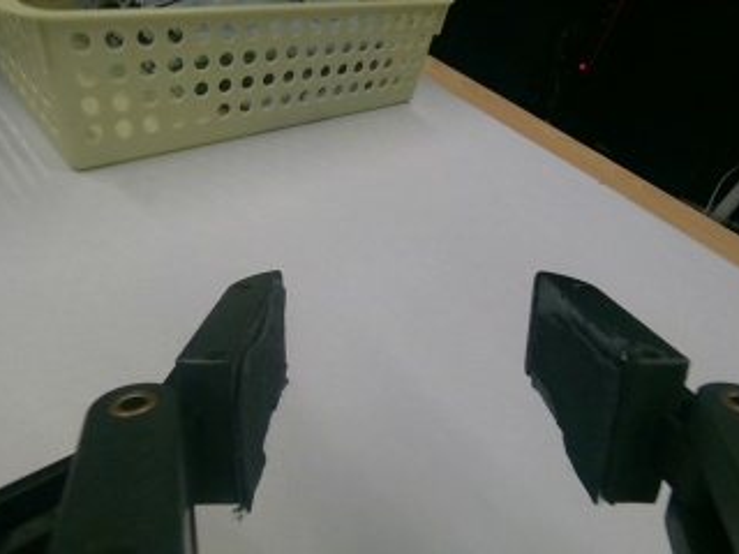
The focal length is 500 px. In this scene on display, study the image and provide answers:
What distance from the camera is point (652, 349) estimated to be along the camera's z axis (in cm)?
7.0

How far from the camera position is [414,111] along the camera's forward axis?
1.339ft

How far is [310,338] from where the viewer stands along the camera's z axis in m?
0.219

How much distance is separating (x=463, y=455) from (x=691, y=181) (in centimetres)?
174.8

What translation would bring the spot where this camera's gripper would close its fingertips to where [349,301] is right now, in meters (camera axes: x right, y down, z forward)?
(-0.017, 0.005, 0.127)

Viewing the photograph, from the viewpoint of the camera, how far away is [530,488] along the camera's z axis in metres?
0.190

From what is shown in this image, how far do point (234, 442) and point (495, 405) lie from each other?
165mm

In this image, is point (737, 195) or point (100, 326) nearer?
point (100, 326)

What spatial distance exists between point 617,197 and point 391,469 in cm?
29.3

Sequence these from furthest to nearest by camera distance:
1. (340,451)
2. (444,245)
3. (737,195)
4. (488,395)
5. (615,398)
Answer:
(737,195), (444,245), (488,395), (340,451), (615,398)

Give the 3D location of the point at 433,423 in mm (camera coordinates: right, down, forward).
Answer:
(25, 59, 201)

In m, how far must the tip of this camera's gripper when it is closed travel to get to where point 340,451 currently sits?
0.094

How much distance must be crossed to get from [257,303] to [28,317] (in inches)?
6.33

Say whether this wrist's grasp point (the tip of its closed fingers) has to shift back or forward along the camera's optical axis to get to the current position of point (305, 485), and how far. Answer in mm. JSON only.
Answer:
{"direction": "forward", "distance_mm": 60}

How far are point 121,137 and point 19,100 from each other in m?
0.082

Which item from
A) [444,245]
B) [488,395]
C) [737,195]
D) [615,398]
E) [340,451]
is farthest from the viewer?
[737,195]

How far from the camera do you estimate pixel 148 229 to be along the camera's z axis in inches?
9.66

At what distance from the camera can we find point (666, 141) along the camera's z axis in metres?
1.639

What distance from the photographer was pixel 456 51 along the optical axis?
1.599m

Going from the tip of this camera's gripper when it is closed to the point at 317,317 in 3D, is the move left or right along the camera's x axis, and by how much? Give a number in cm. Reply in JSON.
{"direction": "left", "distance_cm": 3.2}

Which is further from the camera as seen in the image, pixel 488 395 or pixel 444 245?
pixel 444 245

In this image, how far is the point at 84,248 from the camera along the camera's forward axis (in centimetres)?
22.8

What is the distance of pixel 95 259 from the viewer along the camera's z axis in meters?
0.224

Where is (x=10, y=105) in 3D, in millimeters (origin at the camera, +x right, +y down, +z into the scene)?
(-214, -103, 295)

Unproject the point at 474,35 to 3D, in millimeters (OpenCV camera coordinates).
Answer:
(324, -746, 1547)

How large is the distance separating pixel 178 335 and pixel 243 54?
0.550ft
